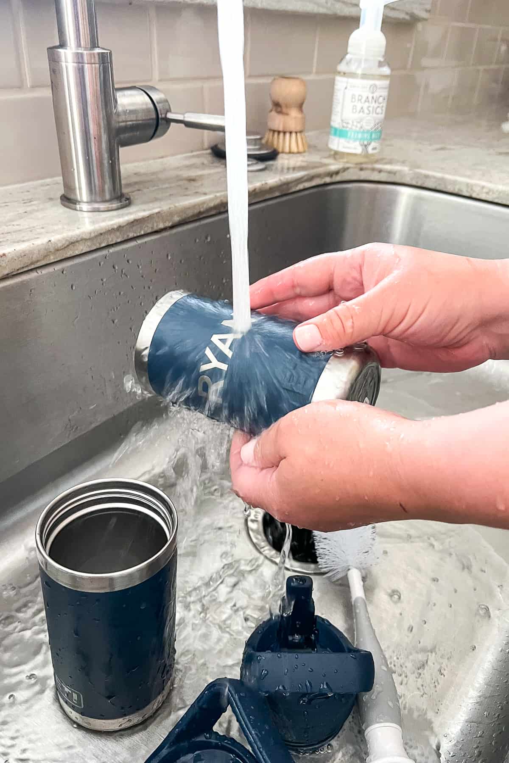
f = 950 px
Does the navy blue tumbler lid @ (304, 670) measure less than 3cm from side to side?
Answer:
no
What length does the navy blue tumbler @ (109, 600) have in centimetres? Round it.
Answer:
around 14cm
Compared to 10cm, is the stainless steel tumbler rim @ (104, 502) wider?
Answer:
no
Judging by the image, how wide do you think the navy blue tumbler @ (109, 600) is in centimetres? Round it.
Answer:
around 7cm
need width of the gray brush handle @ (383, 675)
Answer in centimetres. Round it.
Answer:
around 2cm
